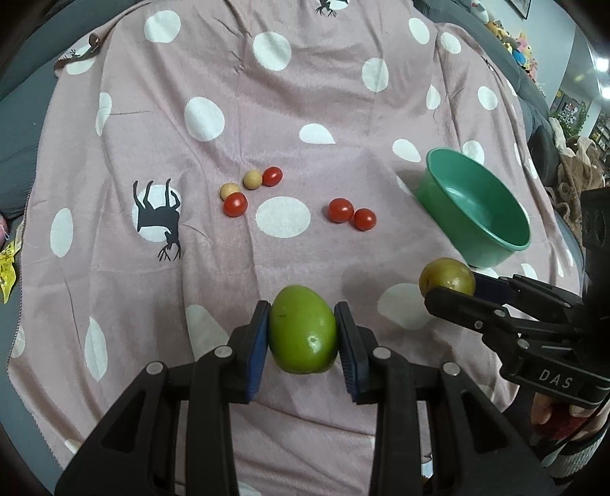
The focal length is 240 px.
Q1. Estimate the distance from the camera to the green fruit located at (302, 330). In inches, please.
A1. It's roughly 3.7 in from the lens.

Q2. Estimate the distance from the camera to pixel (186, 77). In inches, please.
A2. It's roughly 9.5 in from the lens.

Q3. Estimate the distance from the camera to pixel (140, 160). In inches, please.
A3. It's roughly 8.9 in from the lens.

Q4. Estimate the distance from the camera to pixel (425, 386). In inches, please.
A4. It's roughly 2.4 in from the lens.

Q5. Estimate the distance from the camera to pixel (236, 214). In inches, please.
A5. It's roughly 10.8 in from the lens.

